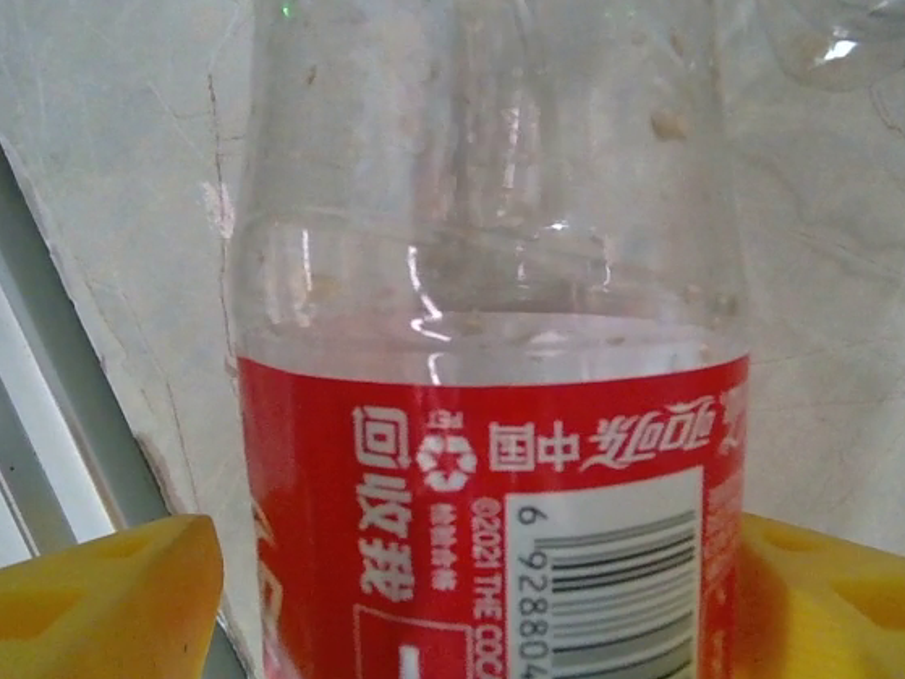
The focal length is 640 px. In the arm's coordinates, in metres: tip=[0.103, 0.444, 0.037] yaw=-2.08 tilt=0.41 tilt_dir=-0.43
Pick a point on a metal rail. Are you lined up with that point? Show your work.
Metal rail: at (13, 388)
Going straight down, the gripper lands at: (452, 547)
Offset right in the image ≈ -0.086 m
Offset up in the image ≈ 0.020 m
Image right, in the arm's axes = (cos(yaw), sin(yaw)) = (cos(-2.08), sin(-2.08)) = (-0.487, -0.873)
Image up, in the arm's axes = (-sin(yaw), cos(yaw)) = (0.873, -0.487)
Move = offset right × image right + offset up × image up = -0.086 × (-0.487, -0.873) + 0.020 × (0.873, -0.487) = (0.059, 0.065) m
New position = tip + move = (0.103, 0.444) + (0.059, 0.065) = (0.162, 0.509) m
Distance to move = √(0.059² + 0.065²) = 0.088 m
Lined up (within 0.02 m)? 0.088 ≥ 0.02, so no
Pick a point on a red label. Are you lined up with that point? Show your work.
Red label: at (483, 475)
Going straight down, the gripper lands at: (452, 547)
Offset right in the image ≈ 0.004 m
Offset up in the image ≈ 0.022 m
Image right, in the arm's axes = (cos(yaw), sin(yaw)) = (cos(-2.08), sin(-2.08)) = (-0.487, -0.873)
Image up, in the arm's axes = (-sin(yaw), cos(yaw)) = (0.873, -0.487)
Move = offset right × image right + offset up × image up = 0.004 × (-0.487, -0.873) + 0.022 × (0.873, -0.487) = (0.017, -0.014) m
New position = tip + move = (0.103, 0.444) + (0.017, -0.014) = (0.120, 0.430) m
Distance to move = √(0.017² + (-0.014)²) = 0.022 m
Lined up (within 0.02 m)? 0.022 ≥ 0.02, so no
